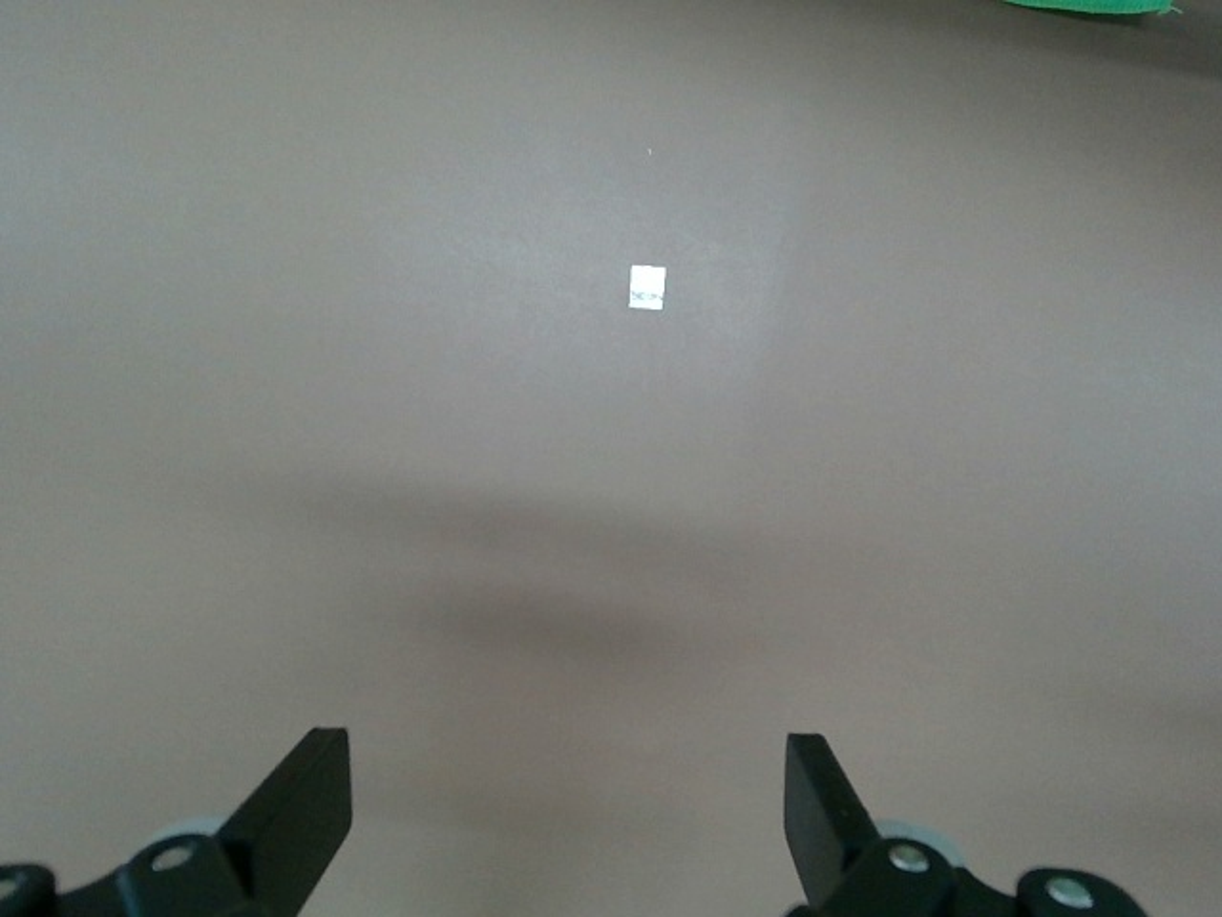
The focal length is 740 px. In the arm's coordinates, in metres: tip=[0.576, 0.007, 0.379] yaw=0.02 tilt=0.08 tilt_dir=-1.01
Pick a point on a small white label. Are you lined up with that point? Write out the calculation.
Small white label: pixel (648, 287)
Spot straight below the gripper: (581, 469)
Error right in the image ≈ 0.052 m
Error up in the image ≈ 0.131 m
Image right, in the arm's axes = (cos(yaw), sin(yaw)) = (cos(0.02), sin(0.02)) = (1.000, 0.020)
Image up, in the arm's axes = (-sin(yaw), cos(yaw)) = (-0.020, 1.000)
Move = error right · image right + error up · image up = 0.052 · (1.000, 0.020) + 0.131 · (-0.020, 1.000) = (0.049, 0.132) m
New position = tip + move = (0.576, 0.007) + (0.049, 0.132) = (0.625, 0.139) m
Length of the move = √(0.049² + 0.132²) = 0.141 m
Lined up (within 0.02 m)? 0.141 ≥ 0.02, so no
